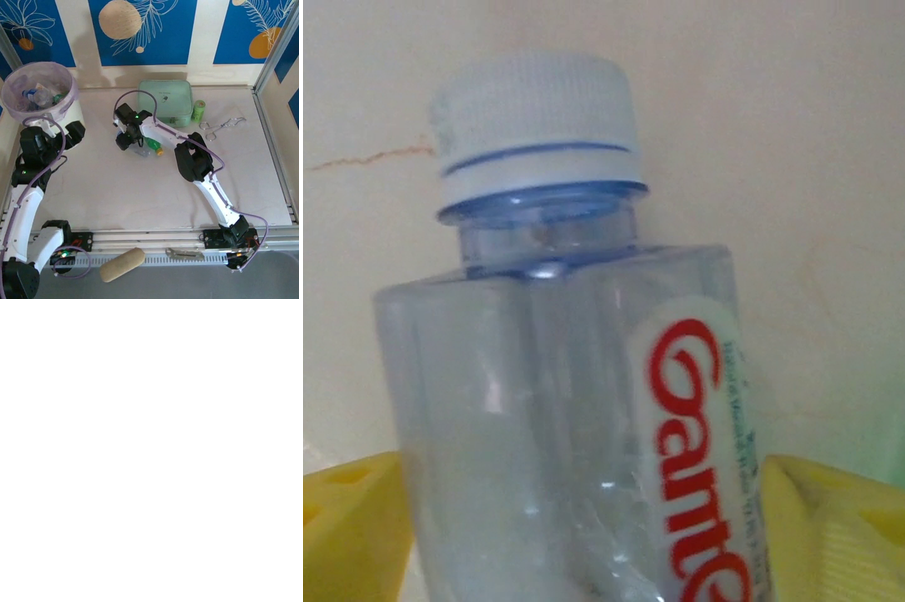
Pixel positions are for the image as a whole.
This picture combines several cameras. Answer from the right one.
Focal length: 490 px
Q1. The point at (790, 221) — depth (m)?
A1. 0.108 metres

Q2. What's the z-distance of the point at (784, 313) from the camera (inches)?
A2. 4.3 inches

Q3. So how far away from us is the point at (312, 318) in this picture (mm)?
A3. 105 millimetres

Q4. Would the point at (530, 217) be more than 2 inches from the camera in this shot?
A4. Yes

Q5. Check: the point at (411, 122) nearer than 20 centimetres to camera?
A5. Yes

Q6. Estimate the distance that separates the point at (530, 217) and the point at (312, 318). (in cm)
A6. 7.0 centimetres

